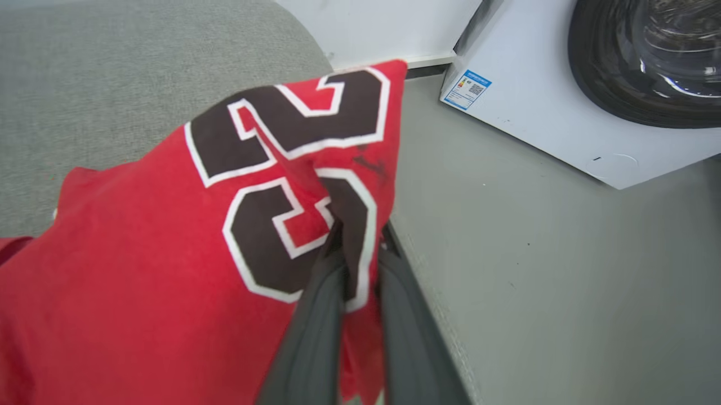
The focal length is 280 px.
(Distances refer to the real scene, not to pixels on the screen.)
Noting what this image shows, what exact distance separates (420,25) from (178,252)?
25.28 inches

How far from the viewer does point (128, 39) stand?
0.716 feet

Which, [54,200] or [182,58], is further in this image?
[182,58]

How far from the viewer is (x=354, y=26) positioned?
53.4 centimetres

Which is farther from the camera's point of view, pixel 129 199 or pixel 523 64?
pixel 523 64

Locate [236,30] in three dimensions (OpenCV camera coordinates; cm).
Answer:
(-11.7, -16.0, 25.6)

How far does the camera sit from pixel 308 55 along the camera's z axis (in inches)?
10.80

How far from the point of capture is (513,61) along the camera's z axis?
0.564 metres

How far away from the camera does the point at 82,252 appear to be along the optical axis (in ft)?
0.490

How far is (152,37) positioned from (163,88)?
62 mm

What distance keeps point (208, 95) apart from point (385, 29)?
0.479 m

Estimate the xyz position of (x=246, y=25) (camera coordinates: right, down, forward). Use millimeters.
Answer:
(-111, -171, 265)

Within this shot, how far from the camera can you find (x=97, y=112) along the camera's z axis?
183 millimetres

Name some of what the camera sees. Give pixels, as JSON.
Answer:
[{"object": "grey floor", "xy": [562, 281]}, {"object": "dark round door", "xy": [648, 57]}, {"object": "white washing machine", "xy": [562, 112]}]

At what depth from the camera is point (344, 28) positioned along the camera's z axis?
20.88 inches

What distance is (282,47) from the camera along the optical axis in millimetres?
266

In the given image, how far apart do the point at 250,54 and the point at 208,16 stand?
0.214 feet

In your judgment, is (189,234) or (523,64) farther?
(523,64)
